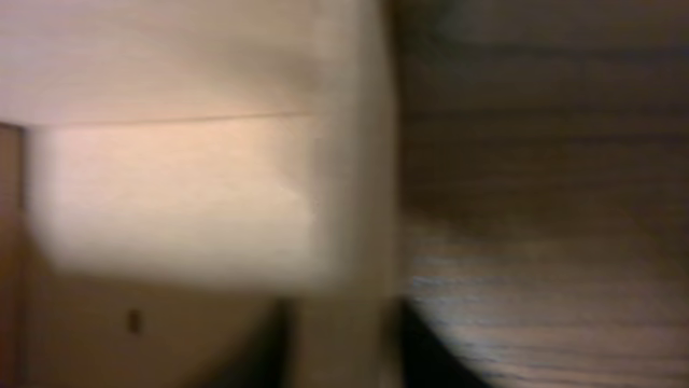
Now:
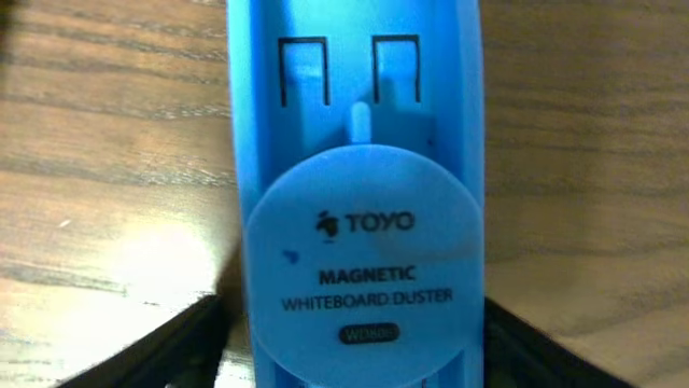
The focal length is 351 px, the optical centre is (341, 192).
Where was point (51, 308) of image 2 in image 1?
out of view
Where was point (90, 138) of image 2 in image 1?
out of view
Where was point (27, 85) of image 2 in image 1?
out of view
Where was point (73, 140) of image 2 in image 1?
out of view
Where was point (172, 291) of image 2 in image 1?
out of view
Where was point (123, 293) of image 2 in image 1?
out of view
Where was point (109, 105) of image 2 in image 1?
out of view
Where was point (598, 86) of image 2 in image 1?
out of view
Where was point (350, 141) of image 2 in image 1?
out of view
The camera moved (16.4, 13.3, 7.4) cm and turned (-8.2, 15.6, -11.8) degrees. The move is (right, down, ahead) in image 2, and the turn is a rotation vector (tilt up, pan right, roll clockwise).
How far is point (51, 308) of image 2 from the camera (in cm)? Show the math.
Same point in image 1: out of view, so can't triangulate
Depth ≈ 9.6 cm
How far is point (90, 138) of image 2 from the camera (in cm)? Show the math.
Same point in image 1: out of view, so can't triangulate
Depth ≈ 9.1 cm
